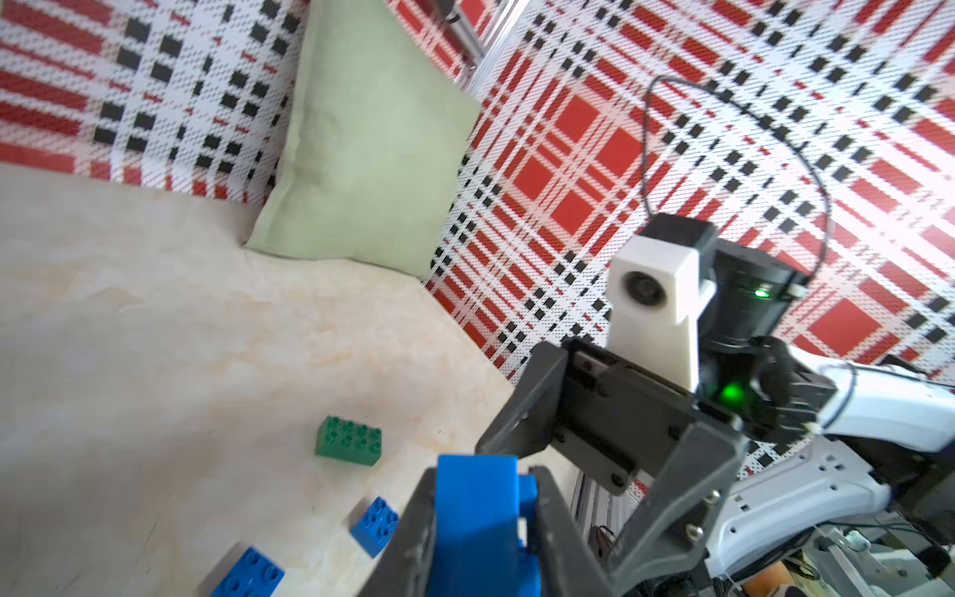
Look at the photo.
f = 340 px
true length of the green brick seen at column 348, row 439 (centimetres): 7
